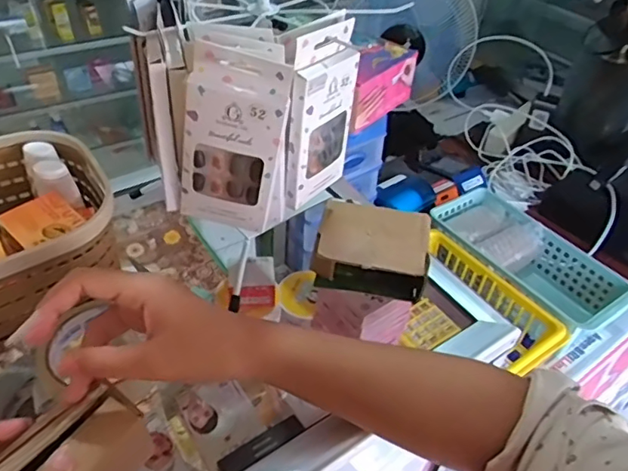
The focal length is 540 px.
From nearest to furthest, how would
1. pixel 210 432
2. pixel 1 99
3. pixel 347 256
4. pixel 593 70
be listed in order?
pixel 347 256 → pixel 210 432 → pixel 593 70 → pixel 1 99

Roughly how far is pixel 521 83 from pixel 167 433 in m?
2.515

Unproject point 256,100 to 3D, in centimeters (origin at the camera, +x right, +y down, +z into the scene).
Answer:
(-3.9, -9.0, 36.0)

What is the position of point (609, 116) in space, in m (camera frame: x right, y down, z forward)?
(0.608, -0.245, 1.108)

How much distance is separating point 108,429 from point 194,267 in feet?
5.102

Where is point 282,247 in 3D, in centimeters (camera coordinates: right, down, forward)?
(-4.8, 1.9, 83.4)

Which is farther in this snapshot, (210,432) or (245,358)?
(210,432)

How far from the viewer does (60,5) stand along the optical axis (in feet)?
5.201

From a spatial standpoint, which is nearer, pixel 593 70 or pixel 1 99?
pixel 593 70

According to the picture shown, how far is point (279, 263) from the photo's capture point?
0.844 m

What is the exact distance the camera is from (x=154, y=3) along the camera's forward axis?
16.34 inches

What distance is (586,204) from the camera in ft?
3.082

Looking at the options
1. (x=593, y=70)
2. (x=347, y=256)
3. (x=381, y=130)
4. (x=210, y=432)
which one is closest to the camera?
(x=347, y=256)

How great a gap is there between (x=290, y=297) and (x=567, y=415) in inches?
15.63

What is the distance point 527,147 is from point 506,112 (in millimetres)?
101

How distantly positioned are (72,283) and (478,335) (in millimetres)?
351

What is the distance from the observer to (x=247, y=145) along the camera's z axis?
0.382 m

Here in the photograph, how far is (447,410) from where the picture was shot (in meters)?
0.376

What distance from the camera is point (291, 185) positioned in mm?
441

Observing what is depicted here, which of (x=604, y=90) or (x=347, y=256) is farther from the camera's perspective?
(x=604, y=90)

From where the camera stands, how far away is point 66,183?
47.4 cm

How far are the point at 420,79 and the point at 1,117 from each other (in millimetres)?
1691

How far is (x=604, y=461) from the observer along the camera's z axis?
13.06 inches
